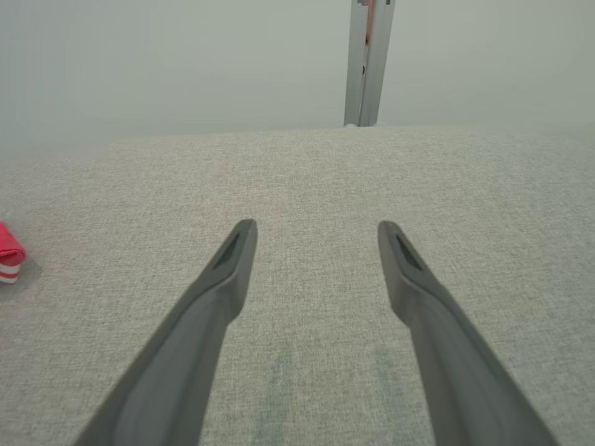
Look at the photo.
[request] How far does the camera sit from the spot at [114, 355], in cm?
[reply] Estimated at 15.1 centimetres.
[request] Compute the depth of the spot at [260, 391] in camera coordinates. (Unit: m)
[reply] About 0.138 metres from the camera.
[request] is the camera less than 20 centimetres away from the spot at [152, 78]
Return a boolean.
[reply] false
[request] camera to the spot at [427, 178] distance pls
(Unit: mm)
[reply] About 254 millimetres.
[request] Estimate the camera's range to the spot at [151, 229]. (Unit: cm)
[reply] It's about 21.5 centimetres away.
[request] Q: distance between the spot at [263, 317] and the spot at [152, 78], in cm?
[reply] Best guess: 55.5 centimetres.
